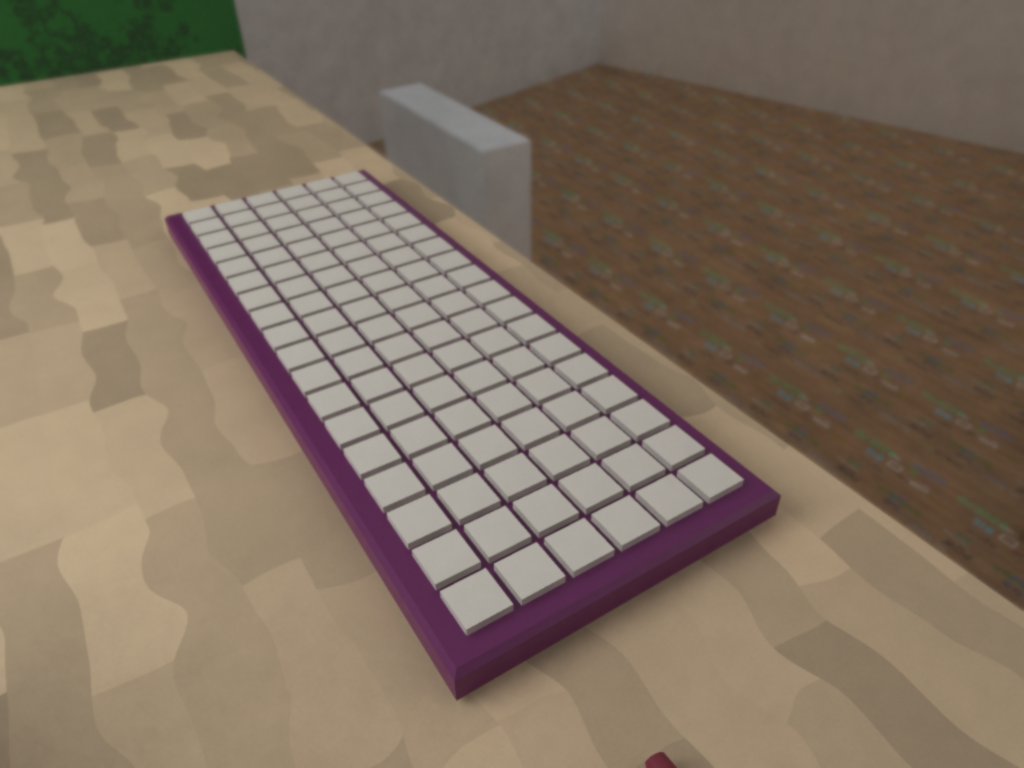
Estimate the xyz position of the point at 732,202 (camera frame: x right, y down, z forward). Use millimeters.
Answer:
(715, -589, 2465)

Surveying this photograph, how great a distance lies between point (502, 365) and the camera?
1.051ft

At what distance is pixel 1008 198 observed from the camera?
8.046 ft

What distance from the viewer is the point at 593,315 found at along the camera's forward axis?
382mm

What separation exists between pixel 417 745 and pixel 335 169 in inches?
16.90

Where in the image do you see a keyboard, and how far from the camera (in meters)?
(460, 423), 0.291 meters

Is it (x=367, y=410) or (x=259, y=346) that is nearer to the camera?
(x=367, y=410)

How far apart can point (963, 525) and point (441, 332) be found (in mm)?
1350

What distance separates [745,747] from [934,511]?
138.4cm

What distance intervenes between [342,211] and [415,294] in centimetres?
11.0

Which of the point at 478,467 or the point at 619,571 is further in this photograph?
the point at 478,467

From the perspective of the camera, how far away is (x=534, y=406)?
30.3 cm

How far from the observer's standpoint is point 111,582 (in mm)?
255

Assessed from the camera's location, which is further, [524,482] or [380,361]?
[380,361]

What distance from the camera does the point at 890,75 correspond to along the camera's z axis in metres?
2.932

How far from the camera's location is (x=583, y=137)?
296.5 centimetres

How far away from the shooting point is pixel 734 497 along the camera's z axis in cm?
26.2

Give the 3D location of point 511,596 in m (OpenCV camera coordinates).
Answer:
(0.000, 0.064, 0.231)
